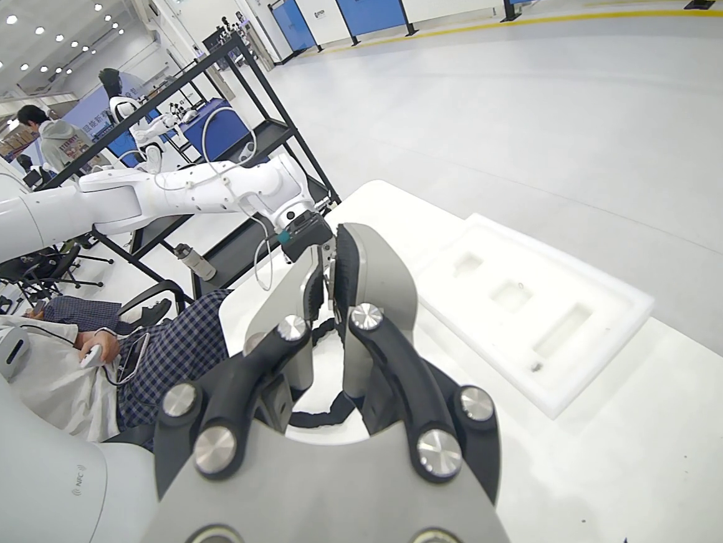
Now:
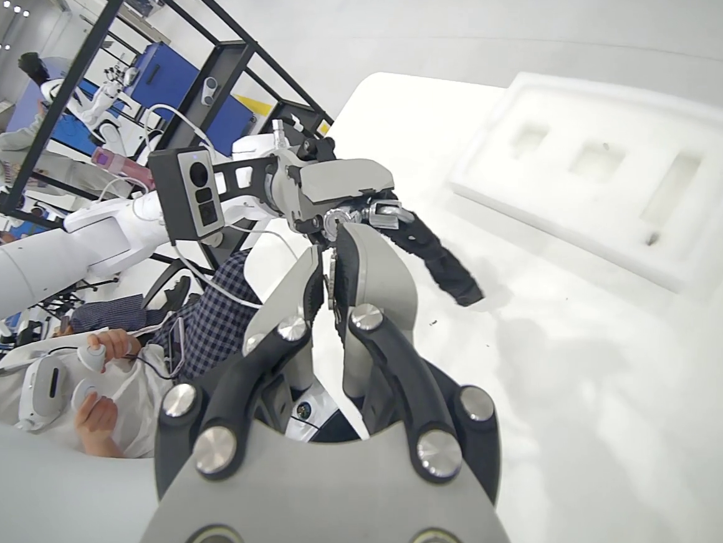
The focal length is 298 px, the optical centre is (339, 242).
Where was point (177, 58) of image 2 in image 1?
[234, 116]
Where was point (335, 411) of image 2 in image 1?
hidden
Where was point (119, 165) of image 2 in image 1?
hidden
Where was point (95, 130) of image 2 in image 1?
[142, 148]
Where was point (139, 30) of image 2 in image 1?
[212, 80]
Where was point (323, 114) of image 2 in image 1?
[334, 194]
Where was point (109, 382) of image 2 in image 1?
[60, 369]
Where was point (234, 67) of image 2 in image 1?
[274, 140]
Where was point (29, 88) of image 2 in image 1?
[97, 92]
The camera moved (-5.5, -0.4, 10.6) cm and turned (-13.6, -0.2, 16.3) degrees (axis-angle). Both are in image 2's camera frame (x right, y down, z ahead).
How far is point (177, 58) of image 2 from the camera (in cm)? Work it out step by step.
Same point in image 1: (234, 116)
Lens distortion: small
With the camera's turn undone = (234, 116) rotated by (13.6, 0.2, -16.3) degrees = (176, 64)
Parallax in y = 64 - 58 = 6 px, too small to triangulate
Depth by eye ≈ 167.5 cm
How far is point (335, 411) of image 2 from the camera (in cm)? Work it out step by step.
Same point in image 1: hidden, so can't triangulate
Depth by eye ≈ 76.3 cm
